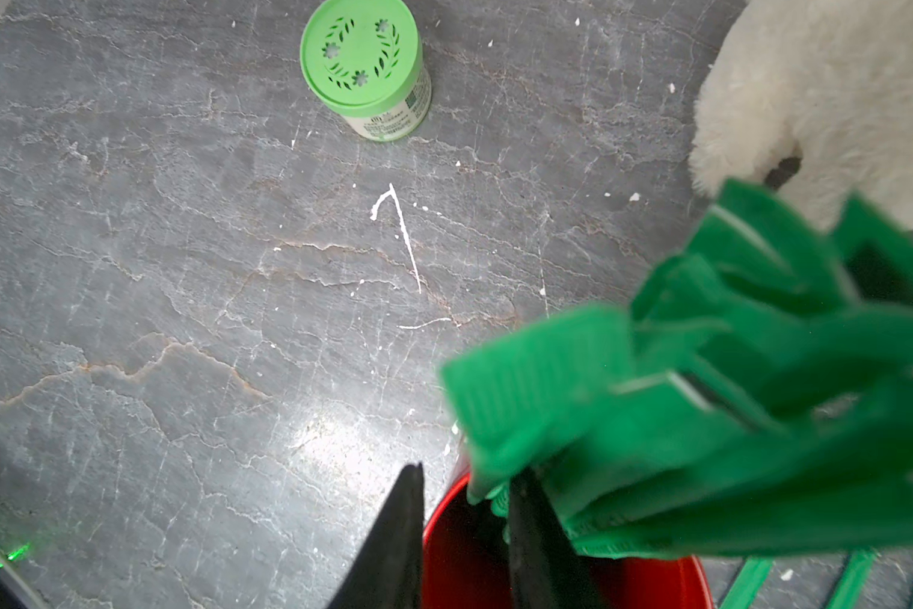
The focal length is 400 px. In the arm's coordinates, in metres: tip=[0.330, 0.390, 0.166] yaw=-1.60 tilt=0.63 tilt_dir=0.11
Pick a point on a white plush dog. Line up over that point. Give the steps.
White plush dog: at (871, 74)
Spot straight below the gripper: (475, 477)
Gap right in the image ~ 0.144 m
Gap up in the image ~ 0.123 m
Image right, in the arm's axes = (cos(yaw), sin(yaw)) = (cos(-1.60), sin(-1.60)) = (-0.029, -1.000)
Image up, in the arm's axes = (-sin(yaw), cos(yaw)) = (1.000, -0.029)
Move = gap right * image right + gap up * image up = 0.144 * (-0.029, -1.000) + 0.123 * (1.000, -0.029) = (0.119, -0.148) m
Goal = tip + move = (0.330, 0.390) + (0.119, -0.148) = (0.449, 0.242) m
Distance to move = sqrt(0.119**2 + (-0.148)**2) = 0.190 m
Lined up before the move (within 0.02 m)? 0.190 >= 0.02, so no
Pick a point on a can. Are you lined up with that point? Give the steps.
Can: at (361, 52)
Spot straight below the gripper: (475, 477)
Gap right in the image ~ -0.072 m
Gap up in the image ~ 0.171 m
Image right, in the arm's axes = (cos(yaw), sin(yaw)) = (cos(-1.60), sin(-1.60)) = (-0.029, -1.000)
Image up, in the arm's axes = (-sin(yaw), cos(yaw)) = (1.000, -0.029)
Move = gap right * image right + gap up * image up = -0.072 * (-0.029, -1.000) + 0.171 * (1.000, -0.029) = (0.173, 0.067) m
Goal = tip + move = (0.330, 0.390) + (0.173, 0.067) = (0.503, 0.457) m
Distance to move = sqrt(0.173**2 + 0.067**2) = 0.186 m
Lined up (within 0.02 m)? 0.186 >= 0.02, so no
